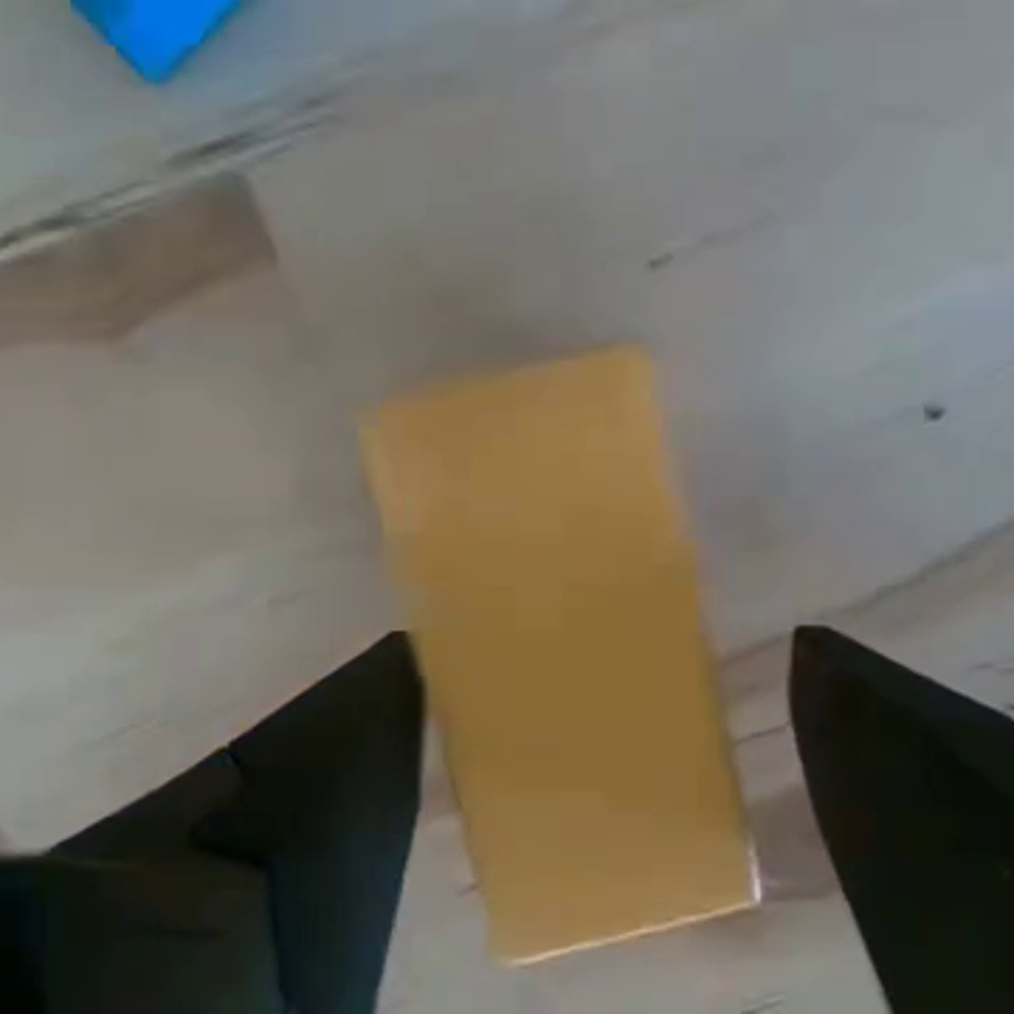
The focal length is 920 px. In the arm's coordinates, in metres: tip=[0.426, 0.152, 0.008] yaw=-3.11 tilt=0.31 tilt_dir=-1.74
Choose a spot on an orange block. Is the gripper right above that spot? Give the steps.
Orange block: pixel (556, 649)
Spot straight below the gripper: (622, 665)
Gap right in the picture ≈ -0.009 m
Gap up in the picture ≈ 0.004 m
Picture right, in the arm's axes = (cos(yaw), sin(yaw)) = (cos(-3.11), sin(-3.11)) = (-1.000, -0.032)
Picture up, in the arm's axes = (-sin(yaw), cos(yaw)) = (0.032, -1.000)
Move = gap right × picture right + gap up × picture up = -0.009 × (-1.000, -0.032) + 0.004 × (0.032, -1.000) = (0.009, -0.004) m
New position = tip + move = (0.426, 0.152) + (0.009, -0.004) = (0.435, 0.148) m
Length of the move = √(0.009² + (-0.004)²) = 0.010 m
Lined up (within 0.02 m)? 0.010 < 0.02, so yes
